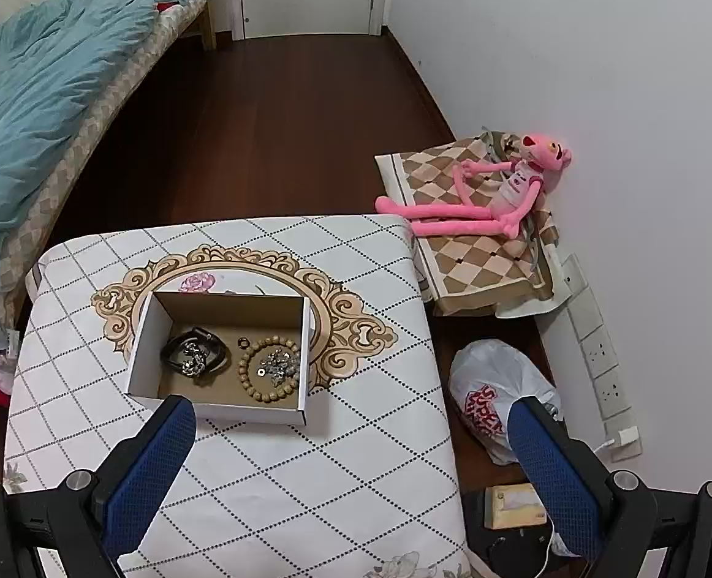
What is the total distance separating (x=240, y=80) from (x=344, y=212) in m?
1.060

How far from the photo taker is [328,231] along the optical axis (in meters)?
0.528

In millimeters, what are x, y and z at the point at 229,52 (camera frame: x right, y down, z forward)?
(-734, -1386, 1814)

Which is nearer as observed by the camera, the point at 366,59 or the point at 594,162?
the point at 594,162

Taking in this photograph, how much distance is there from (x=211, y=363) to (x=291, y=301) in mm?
114

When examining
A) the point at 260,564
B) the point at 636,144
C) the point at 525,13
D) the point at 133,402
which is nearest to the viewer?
the point at 260,564

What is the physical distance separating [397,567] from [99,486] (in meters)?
0.355

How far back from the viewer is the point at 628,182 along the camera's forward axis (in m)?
0.531

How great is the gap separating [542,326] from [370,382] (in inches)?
24.86

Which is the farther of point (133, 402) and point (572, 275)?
point (572, 275)

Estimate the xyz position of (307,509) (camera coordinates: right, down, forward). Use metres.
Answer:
(-0.049, 0.223, 0.336)

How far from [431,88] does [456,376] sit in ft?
4.090

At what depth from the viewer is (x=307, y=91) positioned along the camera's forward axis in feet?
5.119

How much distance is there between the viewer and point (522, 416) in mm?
101

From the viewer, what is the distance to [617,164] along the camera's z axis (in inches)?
21.66

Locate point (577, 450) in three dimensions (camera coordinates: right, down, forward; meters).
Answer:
(0.056, 0.041, 0.078)

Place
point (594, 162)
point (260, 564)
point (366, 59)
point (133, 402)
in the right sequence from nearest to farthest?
point (260, 564)
point (133, 402)
point (594, 162)
point (366, 59)

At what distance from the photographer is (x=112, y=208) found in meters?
1.109

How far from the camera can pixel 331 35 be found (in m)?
2.007

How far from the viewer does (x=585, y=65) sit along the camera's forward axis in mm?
561

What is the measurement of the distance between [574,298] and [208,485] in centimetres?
76.4

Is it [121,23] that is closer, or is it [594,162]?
[594,162]

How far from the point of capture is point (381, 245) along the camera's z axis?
522 millimetres
